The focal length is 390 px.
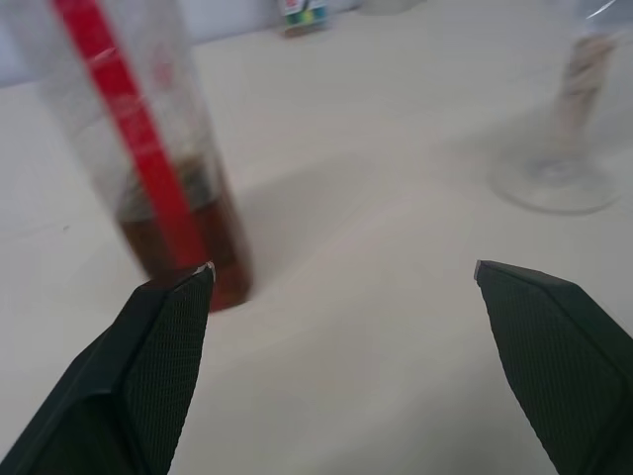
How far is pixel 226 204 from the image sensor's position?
16.5 cm

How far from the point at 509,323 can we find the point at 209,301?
7.2 cm

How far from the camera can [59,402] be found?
5.7cm

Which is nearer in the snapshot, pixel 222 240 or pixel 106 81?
pixel 106 81

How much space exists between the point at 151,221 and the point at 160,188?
0.016 metres

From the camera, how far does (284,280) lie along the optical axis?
19.5 cm

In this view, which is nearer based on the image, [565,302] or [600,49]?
[565,302]

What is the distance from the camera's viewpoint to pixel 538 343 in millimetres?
75

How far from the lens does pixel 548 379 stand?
0.236 feet

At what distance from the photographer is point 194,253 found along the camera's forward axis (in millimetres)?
161

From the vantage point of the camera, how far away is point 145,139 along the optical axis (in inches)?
4.99

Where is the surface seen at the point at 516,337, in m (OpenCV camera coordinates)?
(0.043, 0.021, 0.083)

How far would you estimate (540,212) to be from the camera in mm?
216

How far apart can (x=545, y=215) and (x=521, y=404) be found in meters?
0.163

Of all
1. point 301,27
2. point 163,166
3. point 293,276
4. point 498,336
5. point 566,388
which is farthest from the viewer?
point 301,27

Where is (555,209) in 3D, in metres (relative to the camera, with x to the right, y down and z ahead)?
(0.133, -0.017, 0.217)

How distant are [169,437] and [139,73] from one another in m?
0.100

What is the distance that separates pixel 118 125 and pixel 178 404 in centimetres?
9.0

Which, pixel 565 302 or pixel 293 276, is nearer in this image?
pixel 565 302

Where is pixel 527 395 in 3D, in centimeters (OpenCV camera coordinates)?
(4.3, 3.2, 8.0)

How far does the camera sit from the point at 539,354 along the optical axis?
0.074 m

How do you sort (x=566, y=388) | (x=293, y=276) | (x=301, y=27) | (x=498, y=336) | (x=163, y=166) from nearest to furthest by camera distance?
(x=566, y=388)
(x=498, y=336)
(x=163, y=166)
(x=293, y=276)
(x=301, y=27)

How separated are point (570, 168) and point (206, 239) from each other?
0.737 ft
